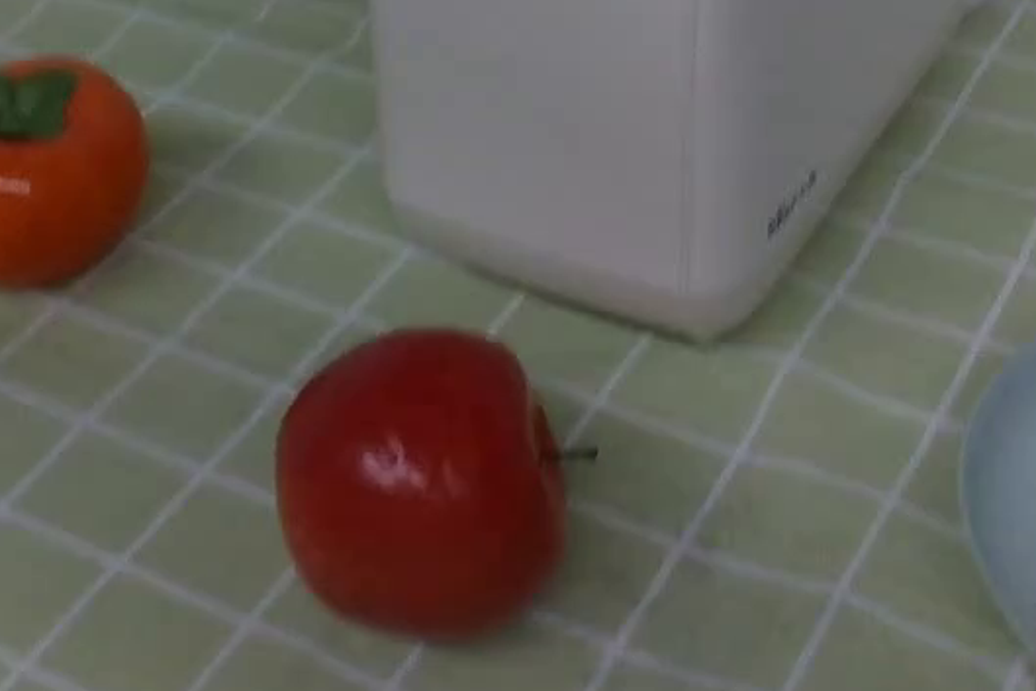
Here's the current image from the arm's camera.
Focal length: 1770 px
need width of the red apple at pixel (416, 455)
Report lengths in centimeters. approximately 7.5 cm
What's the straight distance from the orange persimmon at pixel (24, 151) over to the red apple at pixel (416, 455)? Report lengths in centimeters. approximately 22.2 cm
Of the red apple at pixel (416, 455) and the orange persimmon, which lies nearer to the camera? the red apple
